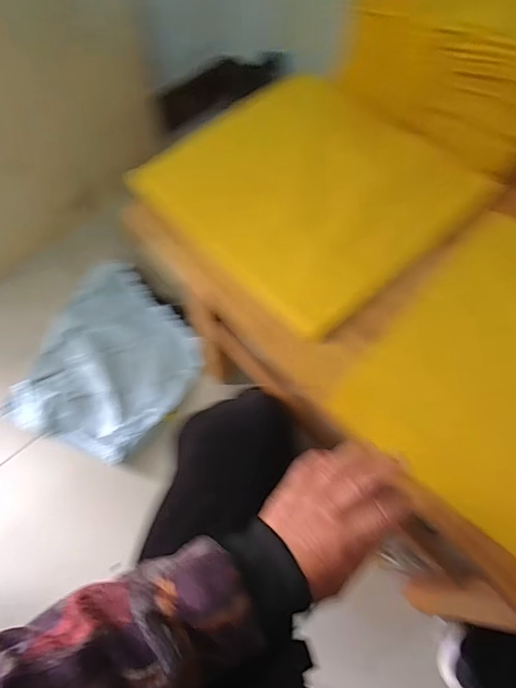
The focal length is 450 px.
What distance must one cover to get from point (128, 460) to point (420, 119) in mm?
720

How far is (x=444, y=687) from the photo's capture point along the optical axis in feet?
2.330

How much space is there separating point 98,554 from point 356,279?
0.731 m

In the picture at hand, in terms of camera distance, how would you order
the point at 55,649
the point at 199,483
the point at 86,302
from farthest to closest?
the point at 86,302 > the point at 199,483 > the point at 55,649

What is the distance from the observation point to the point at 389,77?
23.05 inches

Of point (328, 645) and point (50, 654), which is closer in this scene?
point (50, 654)

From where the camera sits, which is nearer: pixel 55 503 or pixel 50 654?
pixel 50 654

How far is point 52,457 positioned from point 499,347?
81.7 centimetres

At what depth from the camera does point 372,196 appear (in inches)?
22.22

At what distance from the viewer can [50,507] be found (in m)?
0.863

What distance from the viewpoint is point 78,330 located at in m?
0.979

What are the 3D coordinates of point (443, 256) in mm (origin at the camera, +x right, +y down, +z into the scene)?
(205, -95, 525)

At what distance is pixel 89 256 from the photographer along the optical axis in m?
1.100

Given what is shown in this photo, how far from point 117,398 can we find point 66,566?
0.341m

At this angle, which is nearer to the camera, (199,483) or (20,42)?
(199,483)

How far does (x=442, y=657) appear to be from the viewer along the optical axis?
2.334 ft

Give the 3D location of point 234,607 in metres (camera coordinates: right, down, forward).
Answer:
(-0.016, 0.171, 0.281)

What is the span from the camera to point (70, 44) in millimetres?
919

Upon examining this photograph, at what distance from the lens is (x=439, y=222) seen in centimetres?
53.9

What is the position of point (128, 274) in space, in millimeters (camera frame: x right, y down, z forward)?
(-295, -153, 1012)

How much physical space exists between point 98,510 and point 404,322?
71.2 centimetres

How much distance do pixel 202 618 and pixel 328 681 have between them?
730mm

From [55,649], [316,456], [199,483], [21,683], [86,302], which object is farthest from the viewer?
[86,302]
